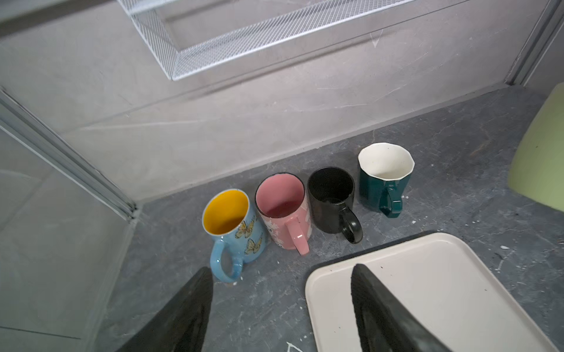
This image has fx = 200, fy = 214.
**Question:** How far back from the lens is the surface at (x=486, y=15)?
**Answer:** Around 0.458 metres.

**Question:** Are the camera and the surface at (x=369, y=196) more than 0.8 metres apart?
**Answer:** No.

**Question:** Please tell me the depth of the surface at (x=292, y=67) as seen from the camera.
**Answer:** Around 0.444 metres.

**Question:** Judging by depth only, is the surface at (x=448, y=116) nearer to the viewer than the surface at (x=448, y=301)?
**Answer:** No.

**Question:** Distance of the surface at (x=448, y=116) relative to the surface at (x=292, y=67)?
**Answer:** Around 0.435 metres.

**Question:** Estimate the camera's range to the surface at (x=99, y=137).
**Answer:** Around 0.460 metres.

